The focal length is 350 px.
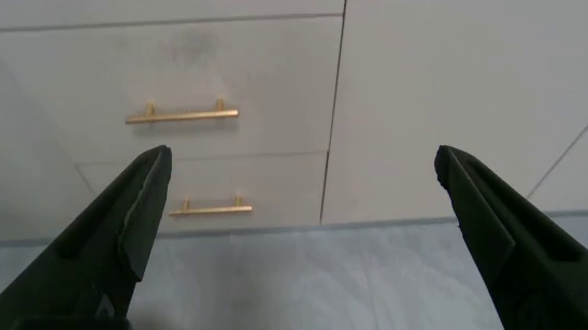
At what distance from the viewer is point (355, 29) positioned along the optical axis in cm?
45.3

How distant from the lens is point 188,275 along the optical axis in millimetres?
779

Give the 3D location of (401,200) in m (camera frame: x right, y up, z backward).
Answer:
(0.225, -0.075, -0.752)

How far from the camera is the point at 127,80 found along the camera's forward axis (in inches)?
18.55

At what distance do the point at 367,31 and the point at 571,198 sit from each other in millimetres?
685

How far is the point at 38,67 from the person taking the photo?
0.444 m

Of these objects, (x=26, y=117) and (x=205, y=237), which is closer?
(x=26, y=117)

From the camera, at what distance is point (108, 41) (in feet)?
1.393

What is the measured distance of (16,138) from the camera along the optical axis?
540 millimetres

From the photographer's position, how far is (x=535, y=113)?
59.5 cm

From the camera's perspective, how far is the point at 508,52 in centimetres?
50.2

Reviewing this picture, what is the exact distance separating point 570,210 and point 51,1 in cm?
108.1

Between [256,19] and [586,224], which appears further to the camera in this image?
[586,224]

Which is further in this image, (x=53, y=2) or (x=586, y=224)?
(x=586, y=224)

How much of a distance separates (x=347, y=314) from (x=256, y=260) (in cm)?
22.5

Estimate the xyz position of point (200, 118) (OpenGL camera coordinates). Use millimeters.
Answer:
(-139, 69, -515)

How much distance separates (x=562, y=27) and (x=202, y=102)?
50.1 centimetres

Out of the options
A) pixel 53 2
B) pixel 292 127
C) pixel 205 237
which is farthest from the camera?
pixel 205 237

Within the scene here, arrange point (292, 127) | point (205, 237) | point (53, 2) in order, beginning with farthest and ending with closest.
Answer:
1. point (205, 237)
2. point (292, 127)
3. point (53, 2)

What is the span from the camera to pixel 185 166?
2.051 feet

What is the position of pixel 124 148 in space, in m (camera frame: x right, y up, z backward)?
(-0.285, 0.027, -0.577)

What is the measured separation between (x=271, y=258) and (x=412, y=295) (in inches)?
12.00

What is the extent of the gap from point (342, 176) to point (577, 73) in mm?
397
